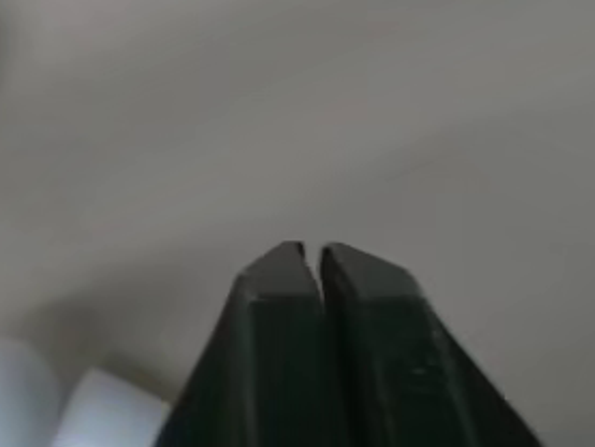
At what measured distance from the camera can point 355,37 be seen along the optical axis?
0.157m

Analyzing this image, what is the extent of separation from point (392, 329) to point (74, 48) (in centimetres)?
9.9

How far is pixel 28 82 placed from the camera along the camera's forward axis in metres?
0.150

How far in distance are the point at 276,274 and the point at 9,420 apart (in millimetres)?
65

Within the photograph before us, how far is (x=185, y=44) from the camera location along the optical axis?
0.504ft

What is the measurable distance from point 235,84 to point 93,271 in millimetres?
43

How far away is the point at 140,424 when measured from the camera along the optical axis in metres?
0.139

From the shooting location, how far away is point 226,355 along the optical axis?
0.076 m

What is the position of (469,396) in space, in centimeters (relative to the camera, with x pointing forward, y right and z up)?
(7.1, 1.4, -1.4)

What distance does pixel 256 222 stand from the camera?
0.153 m

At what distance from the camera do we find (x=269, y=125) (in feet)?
0.506

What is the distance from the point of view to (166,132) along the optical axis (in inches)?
6.00

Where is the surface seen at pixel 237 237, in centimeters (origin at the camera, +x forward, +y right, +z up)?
(15.3, -1.1, -0.3)

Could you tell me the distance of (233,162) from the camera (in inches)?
6.04

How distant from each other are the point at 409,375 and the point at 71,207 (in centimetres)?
9.5

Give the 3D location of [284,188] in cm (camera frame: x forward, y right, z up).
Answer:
(15.4, -0.3, 0.6)
